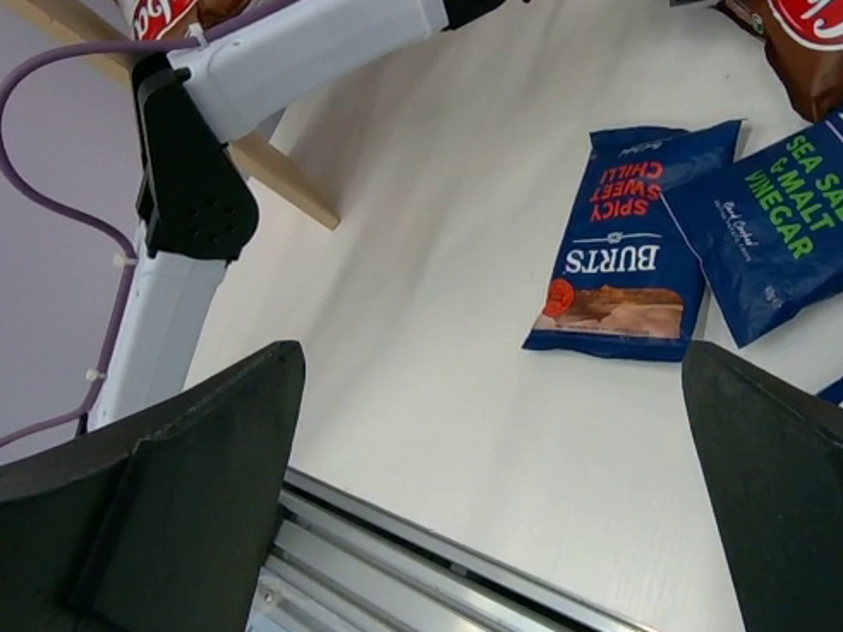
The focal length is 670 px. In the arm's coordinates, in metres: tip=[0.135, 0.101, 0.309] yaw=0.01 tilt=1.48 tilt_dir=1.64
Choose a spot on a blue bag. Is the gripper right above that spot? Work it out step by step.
Blue bag: pixel (625, 292)
Where the gripper would land: (807, 563)
Offset right in the picture ≈ -0.071 m
Offset up in the picture ≈ 0.182 m
Picture right, in the arm's axes = (cos(yaw), sin(yaw)) = (cos(0.01), sin(0.01)) = (1.000, 0.010)
Picture up, in the arm's axes = (-sin(yaw), cos(yaw)) = (-0.010, 1.000)
Move = offset right × picture right + offset up × picture up = -0.071 × (1.000, 0.010) + 0.182 × (-0.010, 1.000) = (-0.073, 0.181) m
Goal = tip + move = (0.135, 0.101) + (-0.073, 0.181) = (0.062, 0.282) m
Distance to move = √((-0.073)² + 0.181²) = 0.195 m
Lined up (within 0.02 m)? 0.195 ≥ 0.02, so no
